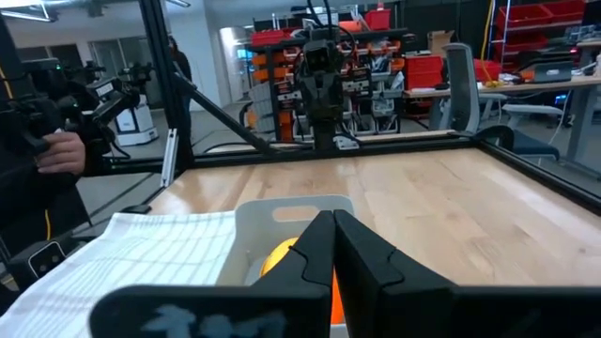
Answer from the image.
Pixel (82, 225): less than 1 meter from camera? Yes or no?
no
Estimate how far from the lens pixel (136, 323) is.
Depth: 0.04 meters.
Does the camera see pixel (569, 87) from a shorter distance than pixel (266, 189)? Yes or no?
no
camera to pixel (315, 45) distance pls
Somewhere near 0.55 meters.
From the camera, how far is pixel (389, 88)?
2.14 meters from the camera.
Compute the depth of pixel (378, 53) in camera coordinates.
The camera is 2.05 meters from pixel (378, 53).
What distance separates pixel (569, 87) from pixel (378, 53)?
Roughly 1.30 meters in a straight line.
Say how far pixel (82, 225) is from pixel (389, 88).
Best guess: 2.49 meters.
